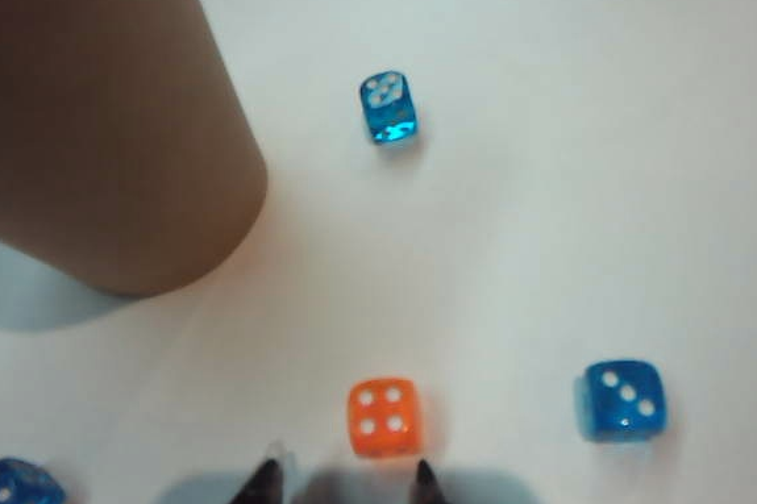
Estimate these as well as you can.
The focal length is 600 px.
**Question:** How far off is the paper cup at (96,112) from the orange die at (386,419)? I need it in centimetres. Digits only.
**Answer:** 6.6

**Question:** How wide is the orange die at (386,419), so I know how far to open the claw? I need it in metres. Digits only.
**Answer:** 0.012

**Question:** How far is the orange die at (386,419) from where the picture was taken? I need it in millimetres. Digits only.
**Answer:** 102

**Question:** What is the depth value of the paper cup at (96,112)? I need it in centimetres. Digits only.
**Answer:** 8.8

